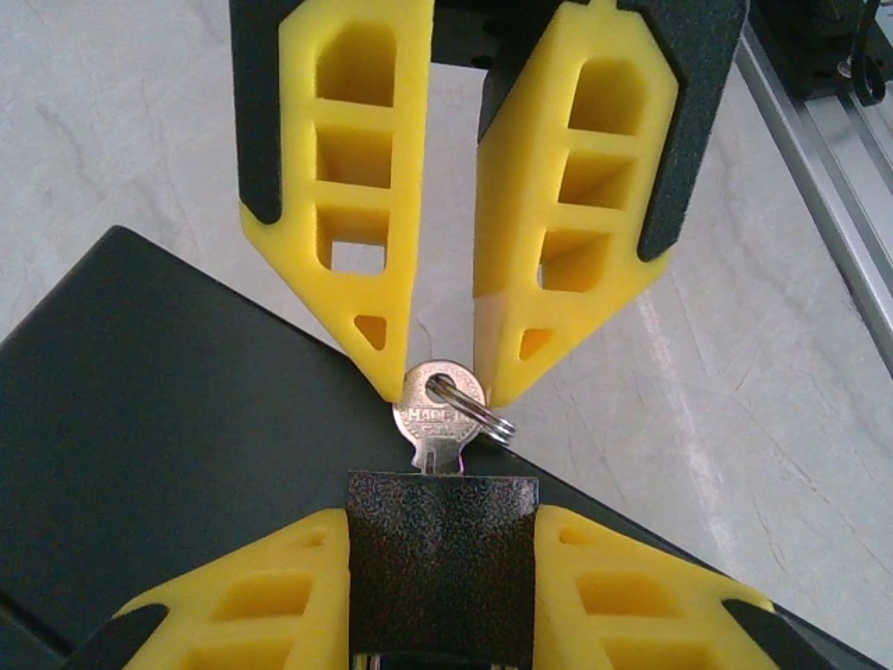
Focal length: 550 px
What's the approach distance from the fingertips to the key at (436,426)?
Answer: 0.010m.
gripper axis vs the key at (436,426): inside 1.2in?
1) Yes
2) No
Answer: 1
